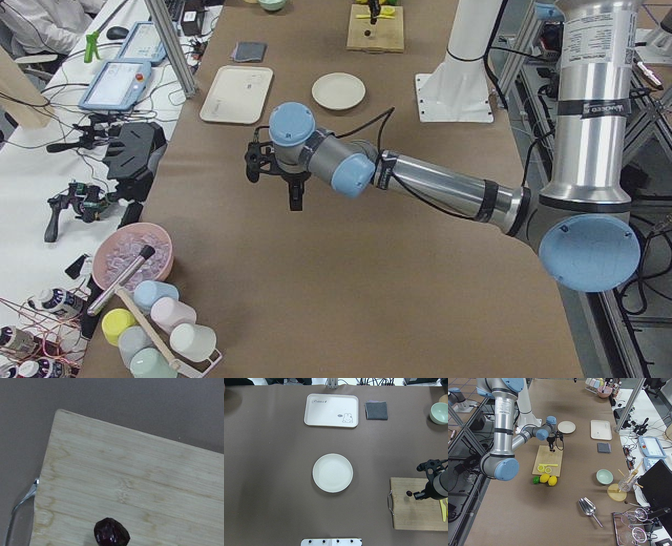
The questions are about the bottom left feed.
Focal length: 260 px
In this picture, how far from the camera is the red cherry located at (111, 536)?
A: 18.8 centimeters B: 9.8 centimeters C: 5.1 centimeters D: 36.1 centimeters
-> A
Can you tell if pixel (123, 527) is closer to the camera than pixel (106, 382)?
A: Yes B: No
-> A
What's the length of the vector from pixel (201, 503) to the red cherry located at (111, 536)?
A: 8.6 centimeters B: 4.3 centimeters C: 6.1 centimeters D: 3.0 centimeters
-> A
Checking: how far is pixel (44, 473) from my camera right now?
A: 39.6 centimeters B: 12.1 centimeters C: 21.9 centimeters D: 71.6 centimeters
-> C
